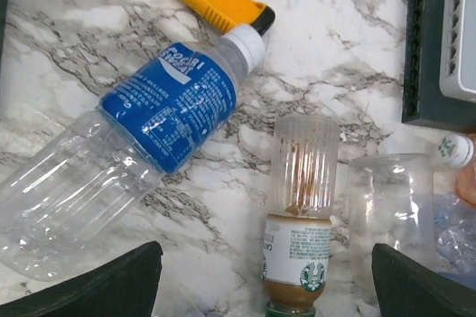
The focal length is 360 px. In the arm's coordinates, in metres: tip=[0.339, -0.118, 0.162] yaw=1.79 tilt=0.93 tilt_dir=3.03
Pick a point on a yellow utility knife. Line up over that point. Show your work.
Yellow utility knife: pixel (226, 8)
Going straight down, the gripper lands at: (199, 228)
Offset right in the image ≈ 0.014 m
Offset up in the image ≈ 0.165 m
Image right, in the arm's axes = (cos(yaw), sin(yaw)) = (cos(1.79), sin(1.79)) = (-0.217, 0.976)
Image up, in the arm's axes = (-sin(yaw), cos(yaw)) = (-0.976, -0.217)
Move = offset right × image right + offset up × image up = 0.014 × (-0.217, 0.976) + 0.165 × (-0.976, -0.217) = (-0.164, -0.022) m
Target = tip + move = (0.339, -0.118) + (-0.164, -0.022) = (0.175, -0.140) m
Length of the move = √((-0.164)² + (-0.022)²) = 0.165 m
Lined up before moving (within 0.02 m)? 0.165 ≥ 0.02, so no
